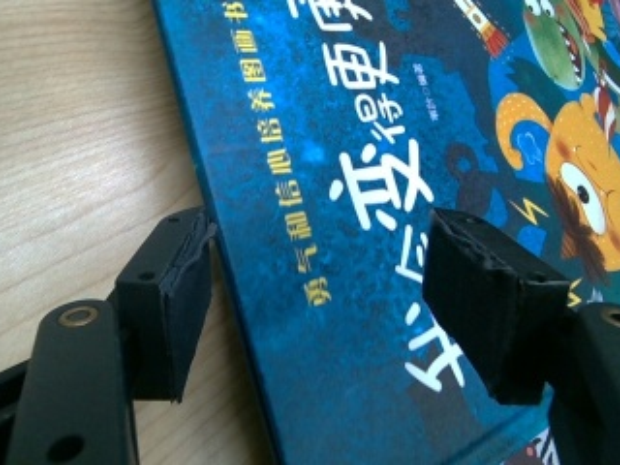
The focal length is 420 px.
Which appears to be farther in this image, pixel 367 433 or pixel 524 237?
pixel 524 237

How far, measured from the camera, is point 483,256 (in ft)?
0.273

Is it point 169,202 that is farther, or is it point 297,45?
point 297,45

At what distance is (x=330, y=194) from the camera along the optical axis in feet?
0.444

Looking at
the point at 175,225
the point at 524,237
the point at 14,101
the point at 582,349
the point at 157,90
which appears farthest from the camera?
the point at 524,237

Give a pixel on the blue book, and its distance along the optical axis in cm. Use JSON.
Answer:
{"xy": [371, 146], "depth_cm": 15.5}

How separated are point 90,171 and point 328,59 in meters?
0.092

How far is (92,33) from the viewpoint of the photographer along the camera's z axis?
0.127m

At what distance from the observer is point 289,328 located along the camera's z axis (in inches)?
4.34

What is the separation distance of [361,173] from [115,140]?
0.081m

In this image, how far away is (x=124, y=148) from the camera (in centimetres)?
12.5

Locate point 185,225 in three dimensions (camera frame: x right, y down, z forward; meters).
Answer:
(-0.027, -0.001, 0.089)

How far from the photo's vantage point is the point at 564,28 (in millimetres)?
237

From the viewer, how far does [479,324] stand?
3.28 inches

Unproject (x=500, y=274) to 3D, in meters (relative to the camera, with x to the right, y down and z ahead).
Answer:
(0.034, 0.007, 0.077)

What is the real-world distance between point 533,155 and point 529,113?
2.2cm

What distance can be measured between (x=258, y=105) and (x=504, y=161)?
119mm

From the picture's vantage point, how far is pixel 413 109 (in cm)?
17.2
